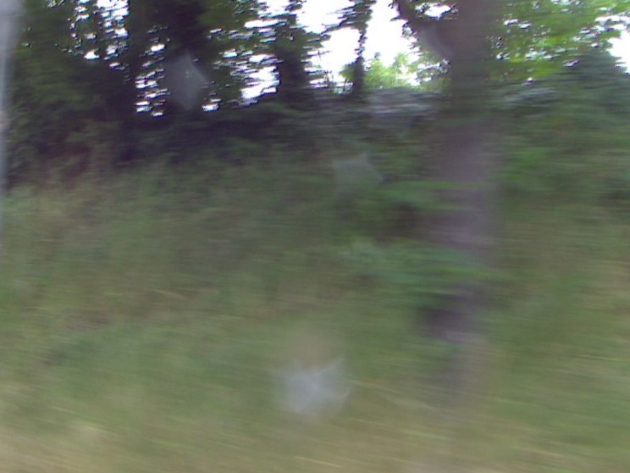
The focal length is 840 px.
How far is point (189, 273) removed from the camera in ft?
25.5

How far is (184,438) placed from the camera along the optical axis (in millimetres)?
4477

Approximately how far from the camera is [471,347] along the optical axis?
15.7 feet

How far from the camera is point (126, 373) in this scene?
5081 mm

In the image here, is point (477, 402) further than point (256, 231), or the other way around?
point (256, 231)

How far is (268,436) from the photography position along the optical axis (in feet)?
14.9

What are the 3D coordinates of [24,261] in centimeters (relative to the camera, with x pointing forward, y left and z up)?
(827, 299, -23)

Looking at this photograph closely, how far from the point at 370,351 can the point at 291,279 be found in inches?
82.5

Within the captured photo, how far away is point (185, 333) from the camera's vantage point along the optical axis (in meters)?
6.70

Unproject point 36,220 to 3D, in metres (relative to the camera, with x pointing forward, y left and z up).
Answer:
(9.94, 3.42, 0.21)

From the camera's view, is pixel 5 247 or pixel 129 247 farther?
pixel 5 247

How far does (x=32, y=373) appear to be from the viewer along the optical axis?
19.8 feet

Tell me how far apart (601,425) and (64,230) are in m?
5.57

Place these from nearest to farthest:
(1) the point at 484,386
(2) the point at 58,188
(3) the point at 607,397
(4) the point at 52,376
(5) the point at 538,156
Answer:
(1) the point at 484,386 → (3) the point at 607,397 → (4) the point at 52,376 → (5) the point at 538,156 → (2) the point at 58,188

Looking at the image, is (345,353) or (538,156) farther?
(538,156)

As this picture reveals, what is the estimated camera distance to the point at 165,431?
4.83 m

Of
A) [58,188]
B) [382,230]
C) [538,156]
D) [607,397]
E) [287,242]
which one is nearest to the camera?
[607,397]

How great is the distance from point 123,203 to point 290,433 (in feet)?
20.5

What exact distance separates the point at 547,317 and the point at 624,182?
300 centimetres

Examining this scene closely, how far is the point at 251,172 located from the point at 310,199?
861mm

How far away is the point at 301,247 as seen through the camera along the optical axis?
758 cm

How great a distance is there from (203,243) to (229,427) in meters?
4.24

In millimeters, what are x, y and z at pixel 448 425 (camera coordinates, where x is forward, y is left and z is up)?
(4462, -671, -945)
